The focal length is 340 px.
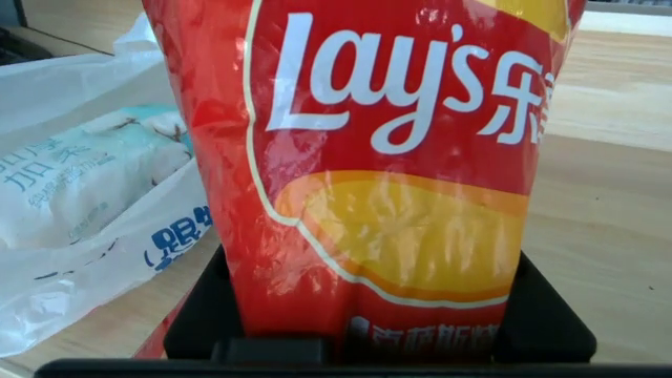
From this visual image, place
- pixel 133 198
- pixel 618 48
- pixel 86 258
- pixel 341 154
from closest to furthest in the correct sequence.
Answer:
pixel 341 154 → pixel 86 258 → pixel 133 198 → pixel 618 48

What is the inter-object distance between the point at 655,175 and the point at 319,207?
0.53m

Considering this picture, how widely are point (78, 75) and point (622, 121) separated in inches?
25.48

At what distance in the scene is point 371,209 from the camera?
0.06 meters

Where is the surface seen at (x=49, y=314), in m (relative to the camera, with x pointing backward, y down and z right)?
(-0.195, 0.070, -0.164)

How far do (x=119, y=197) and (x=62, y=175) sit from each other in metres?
0.04

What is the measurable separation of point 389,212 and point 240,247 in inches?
1.18

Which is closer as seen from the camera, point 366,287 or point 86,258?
point 366,287

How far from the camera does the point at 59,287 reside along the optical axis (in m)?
0.20

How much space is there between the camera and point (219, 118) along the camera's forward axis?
63 millimetres

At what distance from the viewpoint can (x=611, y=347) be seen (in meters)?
0.25

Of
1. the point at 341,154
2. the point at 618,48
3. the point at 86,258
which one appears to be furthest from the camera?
the point at 618,48

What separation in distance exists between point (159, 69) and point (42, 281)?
0.783 ft

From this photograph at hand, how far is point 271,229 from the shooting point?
6.5 centimetres

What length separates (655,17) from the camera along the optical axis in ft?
1.12

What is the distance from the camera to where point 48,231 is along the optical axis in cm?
22.4

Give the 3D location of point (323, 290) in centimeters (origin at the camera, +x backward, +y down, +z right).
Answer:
(-6.5, 1.8, -0.2)

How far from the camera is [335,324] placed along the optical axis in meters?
0.07

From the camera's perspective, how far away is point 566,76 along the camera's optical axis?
1.456ft

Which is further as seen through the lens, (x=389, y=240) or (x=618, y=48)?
(x=618, y=48)

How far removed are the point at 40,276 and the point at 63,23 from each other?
2.139 ft

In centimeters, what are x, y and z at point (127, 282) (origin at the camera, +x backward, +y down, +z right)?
(-22.1, 5.9, -13.5)

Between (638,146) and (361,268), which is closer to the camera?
(361,268)
